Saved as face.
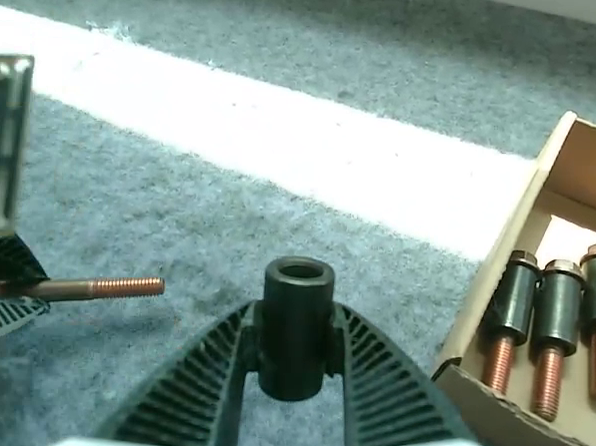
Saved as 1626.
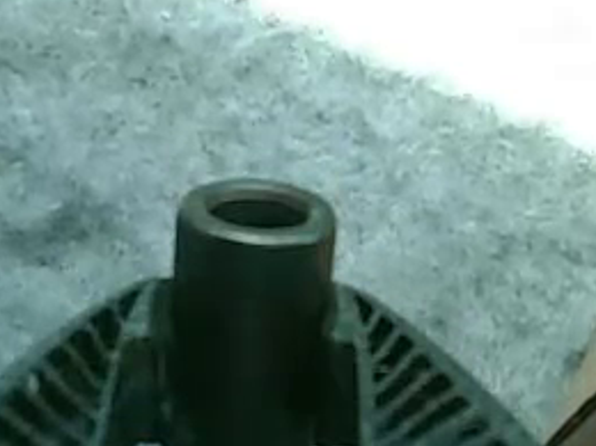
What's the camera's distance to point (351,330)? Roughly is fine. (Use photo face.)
5 in

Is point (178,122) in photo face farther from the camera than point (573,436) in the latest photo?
yes

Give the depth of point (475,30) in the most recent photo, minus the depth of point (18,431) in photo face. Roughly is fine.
2 in

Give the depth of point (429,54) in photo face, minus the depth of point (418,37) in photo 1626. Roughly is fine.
4 in

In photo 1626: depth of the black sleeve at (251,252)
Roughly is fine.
5 in

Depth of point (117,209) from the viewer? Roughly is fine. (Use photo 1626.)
8 in

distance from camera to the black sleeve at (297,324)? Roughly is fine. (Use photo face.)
5 in

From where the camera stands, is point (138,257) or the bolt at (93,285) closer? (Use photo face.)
the bolt at (93,285)

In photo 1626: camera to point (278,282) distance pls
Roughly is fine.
5 in

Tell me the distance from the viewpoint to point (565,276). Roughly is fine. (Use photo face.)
8 in

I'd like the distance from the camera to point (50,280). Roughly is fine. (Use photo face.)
8 in

